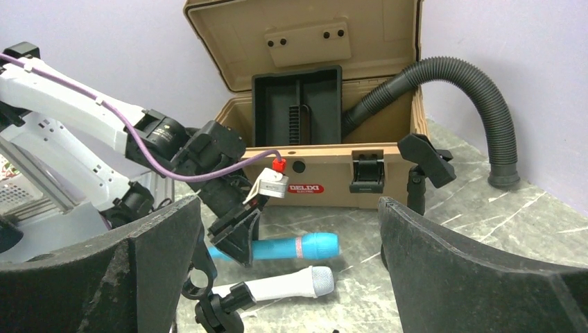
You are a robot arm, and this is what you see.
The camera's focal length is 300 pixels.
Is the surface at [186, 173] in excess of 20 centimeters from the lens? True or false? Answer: true
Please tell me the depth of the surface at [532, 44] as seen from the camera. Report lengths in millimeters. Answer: 496 millimeters
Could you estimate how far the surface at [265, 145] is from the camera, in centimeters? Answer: 70.4 centimeters
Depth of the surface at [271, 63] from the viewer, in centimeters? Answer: 67.7 centimeters
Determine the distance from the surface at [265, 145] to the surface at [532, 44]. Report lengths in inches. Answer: 21.0 inches
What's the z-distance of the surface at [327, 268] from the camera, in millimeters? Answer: 491 millimeters
